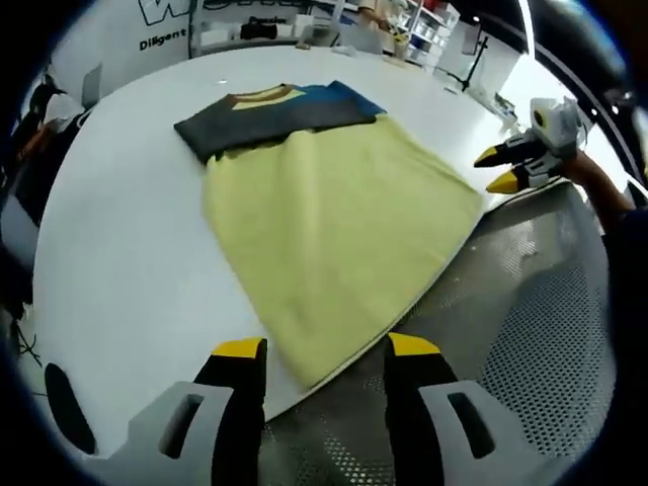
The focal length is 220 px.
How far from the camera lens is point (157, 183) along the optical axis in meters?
0.18

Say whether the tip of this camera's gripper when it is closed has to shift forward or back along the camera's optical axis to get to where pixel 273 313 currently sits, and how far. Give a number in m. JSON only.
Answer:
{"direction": "forward", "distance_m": 0.022}

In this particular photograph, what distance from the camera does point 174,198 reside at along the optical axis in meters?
0.18

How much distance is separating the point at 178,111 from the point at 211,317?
0.38 metres

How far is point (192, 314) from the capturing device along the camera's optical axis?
0.430ft

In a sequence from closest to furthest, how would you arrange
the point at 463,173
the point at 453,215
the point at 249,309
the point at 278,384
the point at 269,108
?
the point at 278,384 < the point at 249,309 < the point at 453,215 < the point at 269,108 < the point at 463,173

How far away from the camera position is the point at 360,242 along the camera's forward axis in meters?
0.19

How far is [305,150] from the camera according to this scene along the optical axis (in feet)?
0.78

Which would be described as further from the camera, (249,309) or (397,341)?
(249,309)

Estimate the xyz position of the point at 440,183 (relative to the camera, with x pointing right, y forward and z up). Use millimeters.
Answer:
(165, 279, 87)

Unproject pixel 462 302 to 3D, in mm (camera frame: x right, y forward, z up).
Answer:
(138, 187, -62)

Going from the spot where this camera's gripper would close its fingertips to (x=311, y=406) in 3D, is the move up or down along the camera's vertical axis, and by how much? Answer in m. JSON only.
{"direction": "down", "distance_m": 0.064}

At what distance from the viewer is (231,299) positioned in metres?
0.14

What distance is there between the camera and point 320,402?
4.76 inches

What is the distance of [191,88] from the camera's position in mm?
331

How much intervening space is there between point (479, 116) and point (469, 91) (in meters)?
2.38

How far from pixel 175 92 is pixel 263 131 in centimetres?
36.4

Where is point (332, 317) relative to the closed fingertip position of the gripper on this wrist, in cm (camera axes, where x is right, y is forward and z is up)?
(0.5, 3.0, -0.5)

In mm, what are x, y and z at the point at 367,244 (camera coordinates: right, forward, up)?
(35, 195, -1)

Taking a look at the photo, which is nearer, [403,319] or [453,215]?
[403,319]

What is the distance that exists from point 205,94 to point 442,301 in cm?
53.5

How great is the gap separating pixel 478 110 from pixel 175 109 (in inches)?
56.72

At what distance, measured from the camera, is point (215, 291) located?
0.14 metres

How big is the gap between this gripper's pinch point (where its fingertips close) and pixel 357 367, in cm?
5.1

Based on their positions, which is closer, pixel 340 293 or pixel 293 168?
pixel 340 293

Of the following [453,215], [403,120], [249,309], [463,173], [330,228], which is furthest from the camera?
[403,120]

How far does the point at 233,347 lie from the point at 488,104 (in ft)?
12.14
